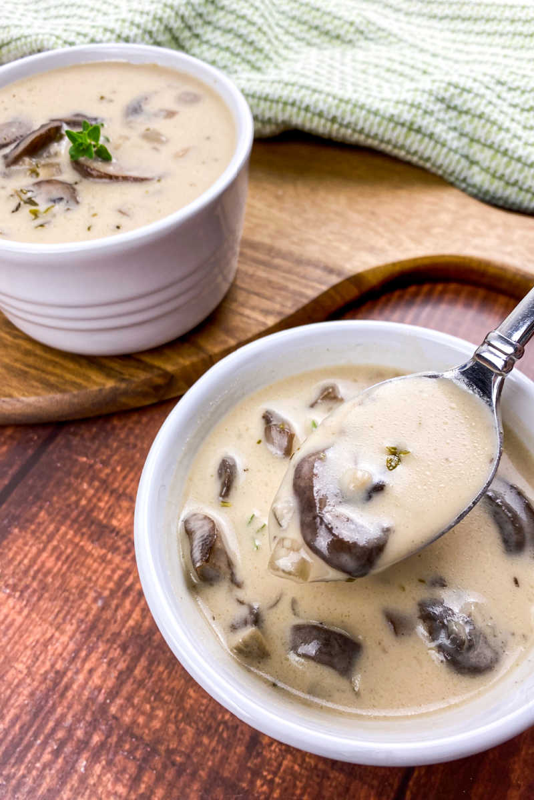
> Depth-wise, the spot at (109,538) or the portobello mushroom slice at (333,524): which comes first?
That would be the portobello mushroom slice at (333,524).
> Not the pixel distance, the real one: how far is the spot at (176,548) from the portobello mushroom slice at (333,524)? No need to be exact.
I'd say 4 cm.
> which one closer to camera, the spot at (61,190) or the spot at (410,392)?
That would be the spot at (410,392).
